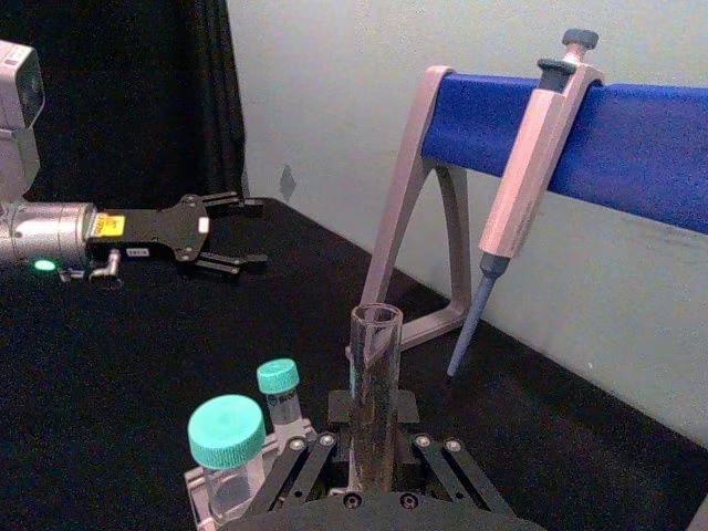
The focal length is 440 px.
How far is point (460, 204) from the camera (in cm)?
42.2
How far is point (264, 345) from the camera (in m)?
0.46
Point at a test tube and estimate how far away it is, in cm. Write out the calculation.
Position in the image: (374, 364)
Endpoints: (352, 397), (397, 398)
Apparent span = sqrt((397 - 352)^2 + (398 - 397)^2) = 45 px
Actual span ≈ 1.5 cm
Distance = focal length * actual span / apparent span = 440 * 1.5 / 45 = 14.7 cm
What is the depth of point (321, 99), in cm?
69.3
